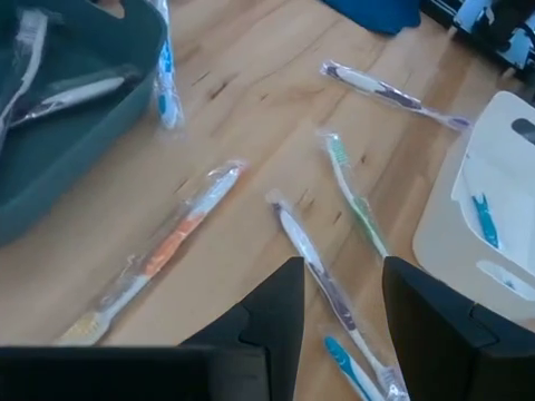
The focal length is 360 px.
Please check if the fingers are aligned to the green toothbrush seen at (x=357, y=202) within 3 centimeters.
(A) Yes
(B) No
(B)
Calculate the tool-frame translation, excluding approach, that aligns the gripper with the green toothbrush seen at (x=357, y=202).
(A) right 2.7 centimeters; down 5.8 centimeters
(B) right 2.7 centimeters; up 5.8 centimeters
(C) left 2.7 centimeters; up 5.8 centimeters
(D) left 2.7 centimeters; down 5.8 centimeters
(A)
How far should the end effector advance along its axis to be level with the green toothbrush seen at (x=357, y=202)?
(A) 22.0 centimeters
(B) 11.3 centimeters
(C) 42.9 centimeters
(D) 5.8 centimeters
(A)
